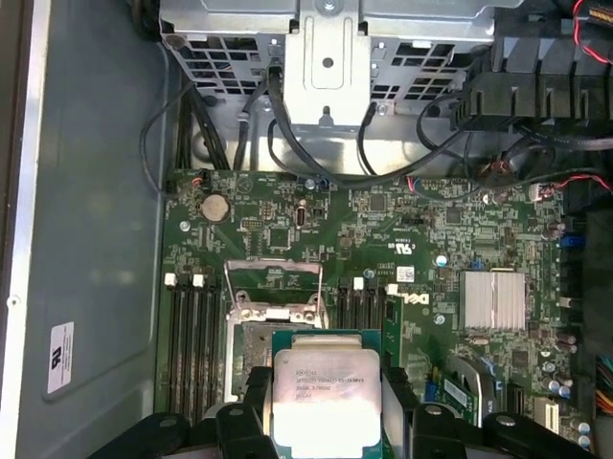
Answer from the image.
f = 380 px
Of the spot at x=480, y=372 and the ribbed heatsink seen at x=494, y=297, the more remote from the camera is the ribbed heatsink seen at x=494, y=297.
The camera depth at the cpu cover seen at x=276, y=306 is 27.7 cm.
The straight-line distance between the cpu cover seen at x=276, y=306 and the motherboard seen at x=383, y=239 is 9.4 cm.
In camera coordinates, the motherboard seen at x=383, y=239 has a depth of 28.8 cm.
The nearer to the camera, of the spot at x=393, y=284 and the spot at x=326, y=115, is the spot at x=326, y=115.
Between the spot at x=250, y=344 and the spot at x=355, y=375, the one that comes first in depth is the spot at x=355, y=375.
Measured from the camera, the spot at x=162, y=362 is 28.4 cm away.
The z-distance from the camera to the spot at x=238, y=165 is 30.5 cm.
